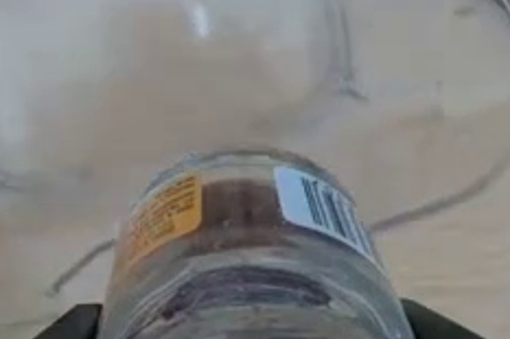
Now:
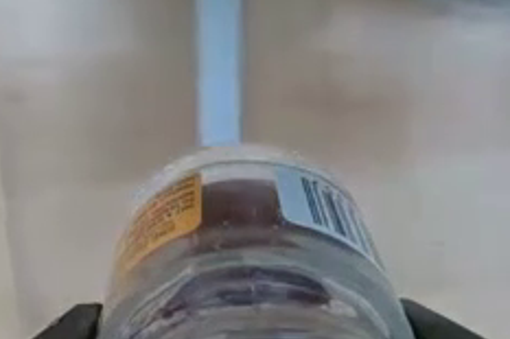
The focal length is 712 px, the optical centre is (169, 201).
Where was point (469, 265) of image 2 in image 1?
out of view
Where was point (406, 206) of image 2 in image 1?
out of view
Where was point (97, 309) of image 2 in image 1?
on the gripper
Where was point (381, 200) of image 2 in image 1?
out of view
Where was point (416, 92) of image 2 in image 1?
out of view
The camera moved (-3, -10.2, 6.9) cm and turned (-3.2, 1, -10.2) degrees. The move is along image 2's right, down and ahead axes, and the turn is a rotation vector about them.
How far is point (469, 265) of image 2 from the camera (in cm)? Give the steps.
In image 1: out of view, so can't triangulate
Estimated depth ≈ 17.3 cm
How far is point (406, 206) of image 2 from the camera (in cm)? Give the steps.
In image 1: out of view, so can't triangulate
Estimated depth ≈ 16.9 cm
